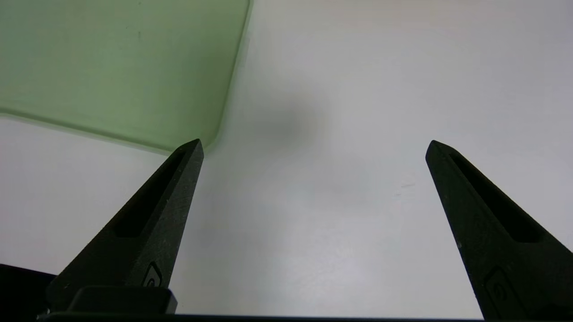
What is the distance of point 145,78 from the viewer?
297mm

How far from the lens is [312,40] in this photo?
12.16 inches

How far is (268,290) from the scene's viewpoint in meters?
0.290

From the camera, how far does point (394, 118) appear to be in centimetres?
30.7

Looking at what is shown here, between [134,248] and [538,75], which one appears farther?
[538,75]

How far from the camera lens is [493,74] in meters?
0.315

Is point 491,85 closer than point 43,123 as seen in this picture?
No

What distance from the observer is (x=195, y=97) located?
29.7 cm

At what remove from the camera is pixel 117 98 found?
29.5cm

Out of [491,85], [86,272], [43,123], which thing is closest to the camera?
[86,272]

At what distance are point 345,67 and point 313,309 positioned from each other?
0.828ft

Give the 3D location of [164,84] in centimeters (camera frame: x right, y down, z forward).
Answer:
(-12.8, -8.1, 29.7)

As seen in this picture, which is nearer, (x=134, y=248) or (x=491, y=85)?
(x=134, y=248)

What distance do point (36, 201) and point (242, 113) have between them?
224 mm

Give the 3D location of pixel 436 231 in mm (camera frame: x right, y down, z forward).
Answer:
(153, 72, 300)

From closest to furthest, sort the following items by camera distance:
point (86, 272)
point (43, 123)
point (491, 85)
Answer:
point (86, 272) → point (43, 123) → point (491, 85)

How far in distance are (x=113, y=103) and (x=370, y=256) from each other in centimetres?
30.6

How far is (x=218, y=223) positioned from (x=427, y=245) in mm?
216

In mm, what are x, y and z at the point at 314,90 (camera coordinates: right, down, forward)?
(26, -76, 305)

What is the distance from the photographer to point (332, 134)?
0.995 ft

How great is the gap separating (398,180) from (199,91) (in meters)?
0.225

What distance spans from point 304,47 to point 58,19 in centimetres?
25.5

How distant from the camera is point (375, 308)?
0.293 metres
